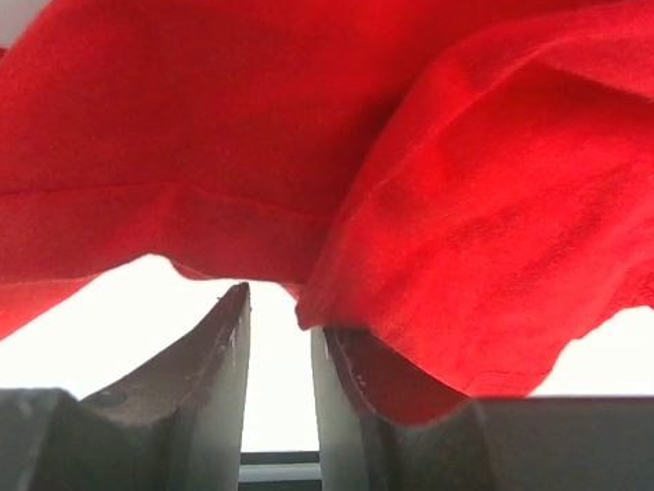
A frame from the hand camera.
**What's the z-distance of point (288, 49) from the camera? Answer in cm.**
About 8.0 centimetres.

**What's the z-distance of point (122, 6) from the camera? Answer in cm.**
About 7.8 centimetres.

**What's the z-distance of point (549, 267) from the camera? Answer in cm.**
About 11.6 centimetres.

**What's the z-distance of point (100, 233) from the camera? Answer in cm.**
About 9.4 centimetres.

